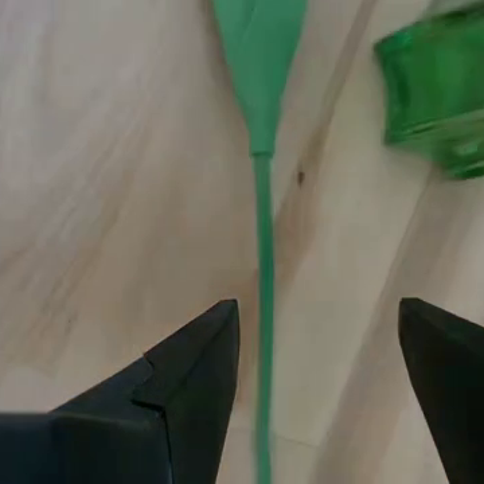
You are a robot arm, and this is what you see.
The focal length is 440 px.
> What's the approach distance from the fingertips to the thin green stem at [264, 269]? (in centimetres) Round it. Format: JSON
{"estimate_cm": 4}
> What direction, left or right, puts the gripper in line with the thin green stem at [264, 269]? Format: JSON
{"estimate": "left"}
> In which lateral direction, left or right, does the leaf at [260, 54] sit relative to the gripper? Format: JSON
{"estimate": "left"}
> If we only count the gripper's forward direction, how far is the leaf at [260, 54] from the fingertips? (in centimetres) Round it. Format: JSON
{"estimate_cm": 4}
